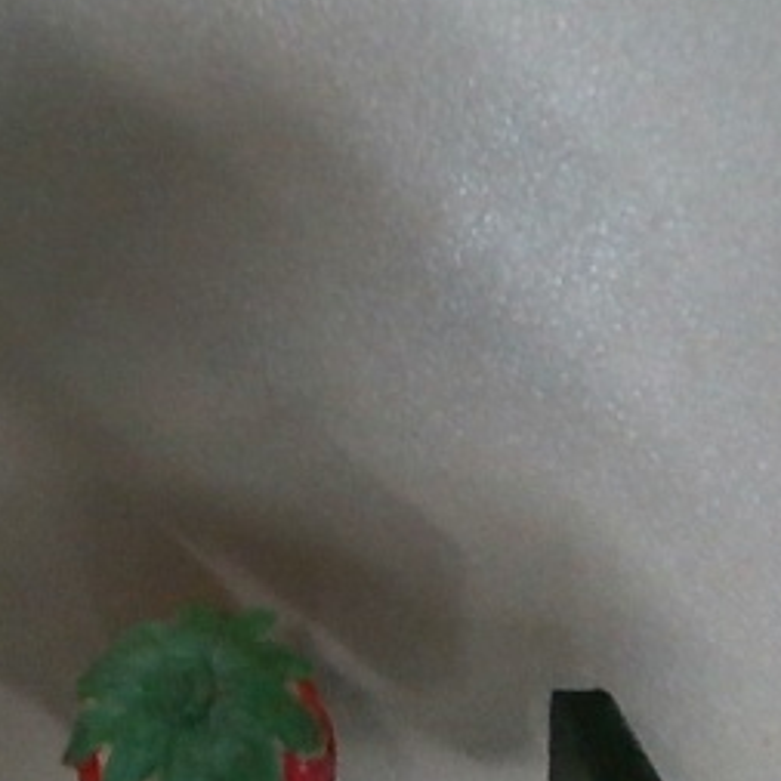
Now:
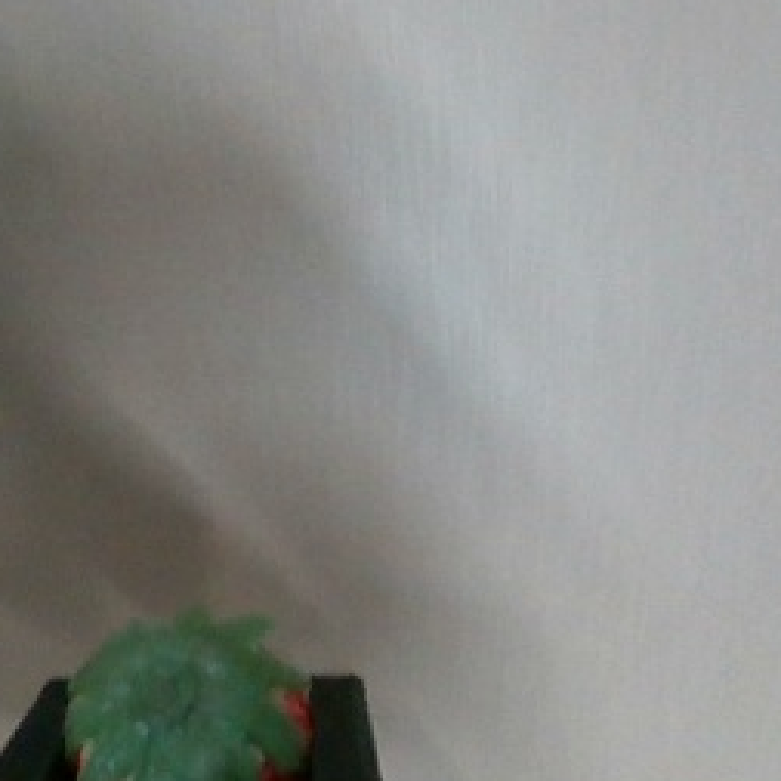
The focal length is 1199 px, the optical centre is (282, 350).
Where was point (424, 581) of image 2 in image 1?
[542, 258]
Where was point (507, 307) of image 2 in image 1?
out of view
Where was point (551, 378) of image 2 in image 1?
out of view
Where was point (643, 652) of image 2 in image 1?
out of view
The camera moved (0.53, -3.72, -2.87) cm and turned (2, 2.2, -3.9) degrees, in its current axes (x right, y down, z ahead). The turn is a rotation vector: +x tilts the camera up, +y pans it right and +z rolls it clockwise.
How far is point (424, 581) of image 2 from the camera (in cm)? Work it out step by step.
Match in image 1: (542, 258)
Lens distortion: small
With the camera's turn undone = (542, 258) rotated by (-2, -2.2, 3.9) degrees = (498, 317)
Parallax in y = 317 - 581 = -264 px
Pixels from centre = 317 - 350 = -33 px
Depth = (focal length * move down - pixels from centre * move ahead) / parallax = (1199 * (-3.72) - (-33) * (-2.87)) / (-264) = (-4460.28 - 94.71) / (-264) = -4554.99 / (-264) = 17.3 cm
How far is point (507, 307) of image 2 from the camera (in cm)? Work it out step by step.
Match in image 1: out of view, so can't triangulate
Depth: about 16.6 cm
